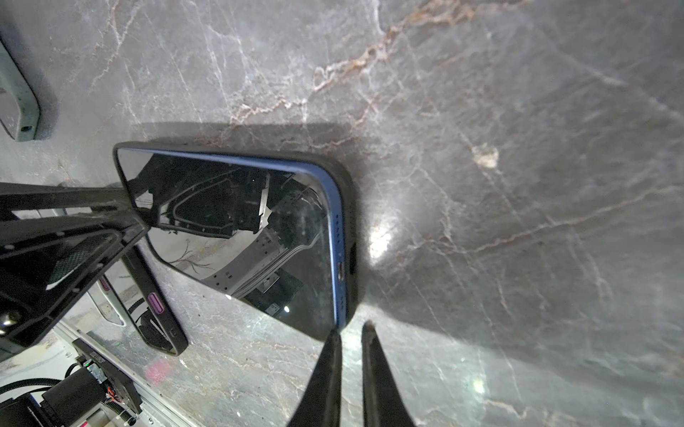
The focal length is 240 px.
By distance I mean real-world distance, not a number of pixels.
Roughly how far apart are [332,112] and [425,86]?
32 millimetres

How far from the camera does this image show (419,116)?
72mm

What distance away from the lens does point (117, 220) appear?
13.4cm

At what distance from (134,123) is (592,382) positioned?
233 mm

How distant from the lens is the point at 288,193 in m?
0.09

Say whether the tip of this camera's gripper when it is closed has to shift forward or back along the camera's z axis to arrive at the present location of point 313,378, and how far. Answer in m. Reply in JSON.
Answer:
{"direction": "back", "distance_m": 0.025}

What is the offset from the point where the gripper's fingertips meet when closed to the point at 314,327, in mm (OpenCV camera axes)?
(-15, 0, 12)

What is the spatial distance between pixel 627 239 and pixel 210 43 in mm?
149

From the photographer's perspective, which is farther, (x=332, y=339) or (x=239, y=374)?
(x=239, y=374)

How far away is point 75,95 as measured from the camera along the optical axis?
0.16m

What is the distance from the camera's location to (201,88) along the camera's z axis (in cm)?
10.7

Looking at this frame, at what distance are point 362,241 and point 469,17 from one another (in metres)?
0.07

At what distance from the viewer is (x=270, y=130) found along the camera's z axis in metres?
0.10

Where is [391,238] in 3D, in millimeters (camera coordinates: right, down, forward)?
(15, 12, 90)

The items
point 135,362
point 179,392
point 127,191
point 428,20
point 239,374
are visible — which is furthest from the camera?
point 135,362

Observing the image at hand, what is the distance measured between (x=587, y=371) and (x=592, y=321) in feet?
0.06

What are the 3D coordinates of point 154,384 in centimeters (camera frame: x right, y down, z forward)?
(-26.7, 22.9, 32.7)

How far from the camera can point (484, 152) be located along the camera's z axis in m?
0.07

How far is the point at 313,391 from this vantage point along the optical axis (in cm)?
6.5

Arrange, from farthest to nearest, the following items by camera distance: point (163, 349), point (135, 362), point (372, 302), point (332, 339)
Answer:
point (135, 362) → point (163, 349) → point (372, 302) → point (332, 339)

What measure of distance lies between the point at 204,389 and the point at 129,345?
0.16 meters

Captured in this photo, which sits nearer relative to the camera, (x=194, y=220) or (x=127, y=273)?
(x=194, y=220)

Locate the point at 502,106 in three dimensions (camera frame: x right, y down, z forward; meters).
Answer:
(0.039, -0.024, 0.063)

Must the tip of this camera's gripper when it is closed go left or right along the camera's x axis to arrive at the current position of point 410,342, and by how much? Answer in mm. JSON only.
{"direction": "right", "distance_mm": 26}

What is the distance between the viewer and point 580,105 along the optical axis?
0.06 m

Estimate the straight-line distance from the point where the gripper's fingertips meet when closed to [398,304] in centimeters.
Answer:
2.4

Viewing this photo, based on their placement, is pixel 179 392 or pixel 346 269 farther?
pixel 179 392
